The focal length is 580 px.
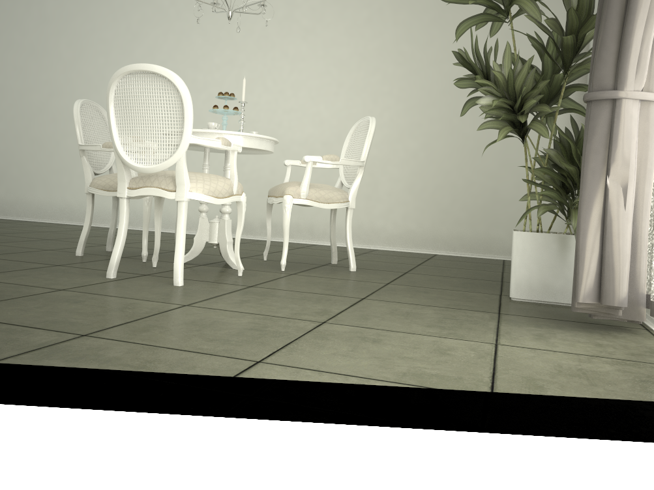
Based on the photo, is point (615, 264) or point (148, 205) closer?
point (615, 264)

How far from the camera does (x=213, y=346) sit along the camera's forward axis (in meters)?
1.76

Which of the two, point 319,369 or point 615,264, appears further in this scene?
point 615,264

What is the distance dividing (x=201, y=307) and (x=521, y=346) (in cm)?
121

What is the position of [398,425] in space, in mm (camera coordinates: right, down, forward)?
(180, 452, 1494)

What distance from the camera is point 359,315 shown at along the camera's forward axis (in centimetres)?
236

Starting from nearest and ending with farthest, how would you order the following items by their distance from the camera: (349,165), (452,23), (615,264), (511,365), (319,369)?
1. (319,369)
2. (511,365)
3. (615,264)
4. (349,165)
5. (452,23)

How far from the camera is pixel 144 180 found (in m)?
2.89

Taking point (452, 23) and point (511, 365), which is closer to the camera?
point (511, 365)

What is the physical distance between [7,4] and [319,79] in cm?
433

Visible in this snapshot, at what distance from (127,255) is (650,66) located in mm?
3296

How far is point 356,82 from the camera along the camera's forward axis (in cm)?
573

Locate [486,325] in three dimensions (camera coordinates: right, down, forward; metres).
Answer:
(0.63, 0.31, 2.30)

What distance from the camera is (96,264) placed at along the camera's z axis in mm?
3442

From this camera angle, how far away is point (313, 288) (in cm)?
300

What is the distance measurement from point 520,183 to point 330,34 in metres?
2.43

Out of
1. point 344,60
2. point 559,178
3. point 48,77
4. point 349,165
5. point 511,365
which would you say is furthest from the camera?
point 48,77

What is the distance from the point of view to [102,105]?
666cm

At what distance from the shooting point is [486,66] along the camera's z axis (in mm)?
3100

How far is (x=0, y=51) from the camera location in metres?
7.08

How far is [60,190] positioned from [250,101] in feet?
8.71

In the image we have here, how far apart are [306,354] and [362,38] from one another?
4.66 m

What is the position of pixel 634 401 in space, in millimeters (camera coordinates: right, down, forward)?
(929, 471, 1794)
